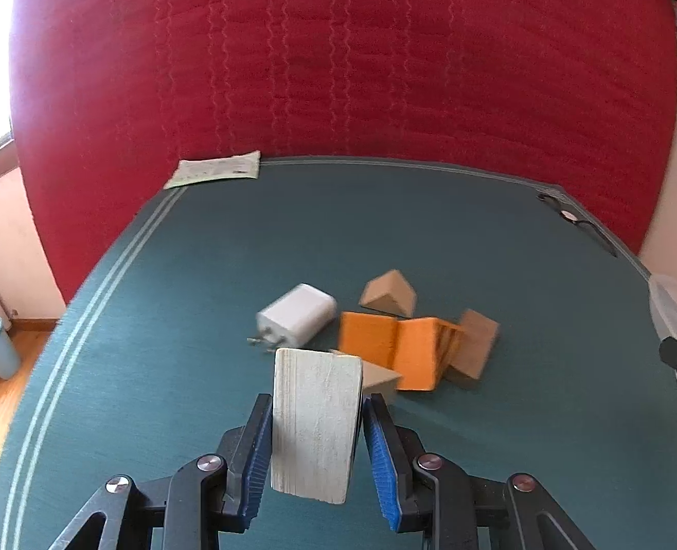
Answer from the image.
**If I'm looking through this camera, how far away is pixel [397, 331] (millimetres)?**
178 millimeters

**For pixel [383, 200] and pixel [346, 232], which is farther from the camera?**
pixel [383, 200]

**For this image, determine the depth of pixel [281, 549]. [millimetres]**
99 millimeters

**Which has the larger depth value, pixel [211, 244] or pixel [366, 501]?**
pixel [211, 244]

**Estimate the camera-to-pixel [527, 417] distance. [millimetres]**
157 millimeters

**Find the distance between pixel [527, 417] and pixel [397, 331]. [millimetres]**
102 millimeters

